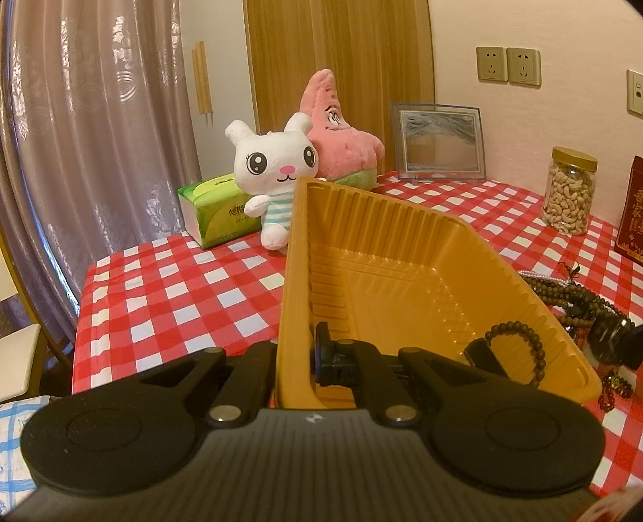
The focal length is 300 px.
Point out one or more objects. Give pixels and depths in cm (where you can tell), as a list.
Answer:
- green tissue pack (217, 209): 42.0 cm
- dark bead bracelet (519, 349)
- pink star plush (342, 141): 47.6 cm
- yellow plastic tray (402, 281): 30.4 cm
- white rabbit plush (277, 173): 38.7 cm
- red box (631, 213)

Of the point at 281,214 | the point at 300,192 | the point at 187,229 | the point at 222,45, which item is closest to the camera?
the point at 300,192

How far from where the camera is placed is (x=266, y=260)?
1.310 feet

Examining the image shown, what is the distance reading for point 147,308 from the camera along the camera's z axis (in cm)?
31.9

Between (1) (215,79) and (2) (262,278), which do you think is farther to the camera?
(1) (215,79)

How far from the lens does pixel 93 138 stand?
0.956 meters

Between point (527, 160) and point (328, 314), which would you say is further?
point (527, 160)

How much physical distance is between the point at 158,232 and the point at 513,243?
1.354 m

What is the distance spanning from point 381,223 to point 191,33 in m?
0.966

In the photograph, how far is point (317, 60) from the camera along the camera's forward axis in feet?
1.662

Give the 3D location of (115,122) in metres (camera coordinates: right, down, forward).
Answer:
(-0.857, -0.569, 0.991)

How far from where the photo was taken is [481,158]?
0.605 m

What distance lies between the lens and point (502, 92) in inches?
21.04

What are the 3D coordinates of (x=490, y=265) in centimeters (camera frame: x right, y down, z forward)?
(17.3, 1.1, 25.8)

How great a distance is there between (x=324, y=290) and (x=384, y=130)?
544 mm

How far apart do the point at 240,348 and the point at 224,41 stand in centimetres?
63.7

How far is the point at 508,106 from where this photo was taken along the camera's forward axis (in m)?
0.538

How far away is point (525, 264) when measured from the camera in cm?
33.7
